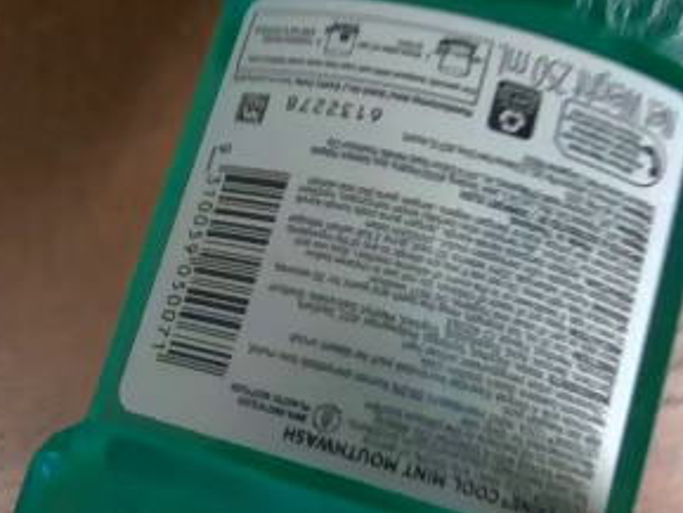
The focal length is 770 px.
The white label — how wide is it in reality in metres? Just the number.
0.05
